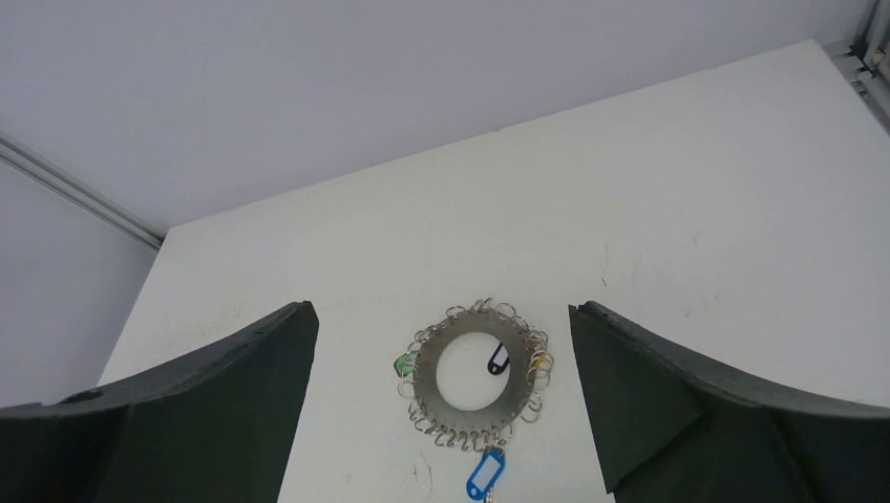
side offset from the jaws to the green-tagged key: 48 millimeters left
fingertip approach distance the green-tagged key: 158 millimeters
